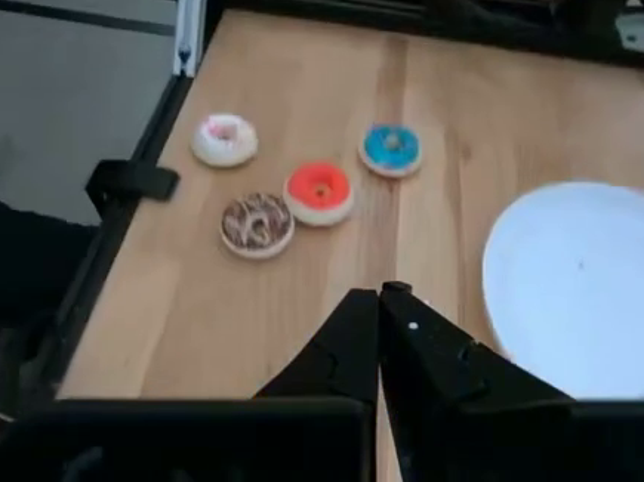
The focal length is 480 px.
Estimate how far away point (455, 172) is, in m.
0.377
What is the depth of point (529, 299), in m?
0.306
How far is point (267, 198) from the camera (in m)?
0.326
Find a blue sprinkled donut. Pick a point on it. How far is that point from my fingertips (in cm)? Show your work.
Where the fingertips would meet: at (377, 299), depth ≈ 10.9 cm
Blue sprinkled donut: at (391, 151), depth ≈ 36.6 cm
Forward = object depth - fingertip depth = 36.6 - 10.9 = 25.7 cm
Right of the fingertips ≈ 3.6 cm
Down from the fingertips ≈ -6.9 cm
Total distance = √(forward² + right² + down²) = √(25.7² + 3.6² + (-6.9)²) = 26.9 cm
